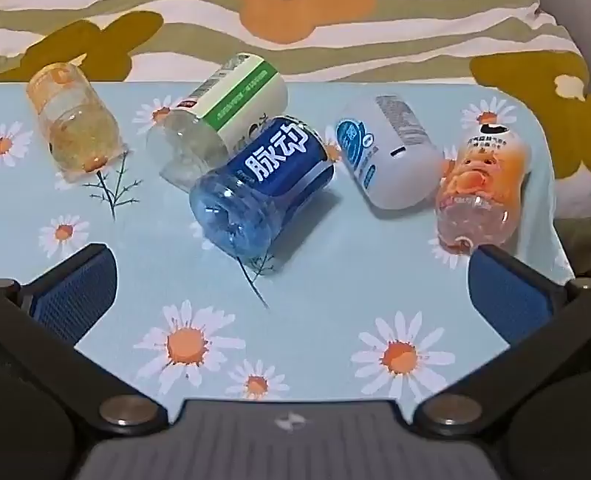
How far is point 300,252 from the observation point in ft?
1.273

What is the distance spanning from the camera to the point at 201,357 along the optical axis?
0.342 m

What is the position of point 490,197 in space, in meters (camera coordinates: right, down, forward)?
(0.127, -0.024, 0.344)

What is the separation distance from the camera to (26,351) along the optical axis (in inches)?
2.78

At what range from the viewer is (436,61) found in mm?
669

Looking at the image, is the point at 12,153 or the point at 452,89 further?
the point at 452,89

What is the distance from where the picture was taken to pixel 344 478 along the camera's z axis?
0.174 ft

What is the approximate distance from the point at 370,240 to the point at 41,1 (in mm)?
860

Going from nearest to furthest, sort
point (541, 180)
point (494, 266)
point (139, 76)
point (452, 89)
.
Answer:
1. point (494, 266)
2. point (541, 180)
3. point (452, 89)
4. point (139, 76)

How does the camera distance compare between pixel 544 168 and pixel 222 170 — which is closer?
pixel 222 170

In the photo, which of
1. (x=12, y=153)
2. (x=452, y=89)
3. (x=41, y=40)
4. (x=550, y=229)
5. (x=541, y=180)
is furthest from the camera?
(x=41, y=40)

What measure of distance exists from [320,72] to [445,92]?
12.28 inches

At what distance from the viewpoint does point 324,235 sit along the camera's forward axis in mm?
397

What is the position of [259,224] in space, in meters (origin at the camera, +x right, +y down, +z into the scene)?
(-0.022, -0.009, 0.347)

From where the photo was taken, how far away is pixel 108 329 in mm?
349

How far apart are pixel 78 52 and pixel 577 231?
2.512 ft

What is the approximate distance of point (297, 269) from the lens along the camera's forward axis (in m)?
0.381

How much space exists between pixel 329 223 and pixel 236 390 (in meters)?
0.142

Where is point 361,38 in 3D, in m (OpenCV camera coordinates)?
(0.105, -0.314, 0.818)

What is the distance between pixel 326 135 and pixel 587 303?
386 millimetres

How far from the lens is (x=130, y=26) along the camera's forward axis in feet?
2.625

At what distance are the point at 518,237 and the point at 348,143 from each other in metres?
0.146

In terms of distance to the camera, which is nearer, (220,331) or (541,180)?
(220,331)
